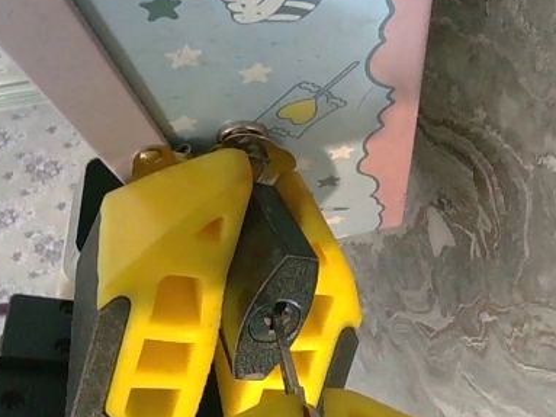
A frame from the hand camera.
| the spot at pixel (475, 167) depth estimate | 163 millimeters |
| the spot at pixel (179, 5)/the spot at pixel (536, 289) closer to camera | the spot at pixel (179, 5) |
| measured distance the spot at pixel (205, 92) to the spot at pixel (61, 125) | 778 millimeters |
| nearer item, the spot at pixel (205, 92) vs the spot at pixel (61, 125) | the spot at pixel (205, 92) |
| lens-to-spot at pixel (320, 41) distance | 107 millimeters |
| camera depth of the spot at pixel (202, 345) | 121 millimeters |
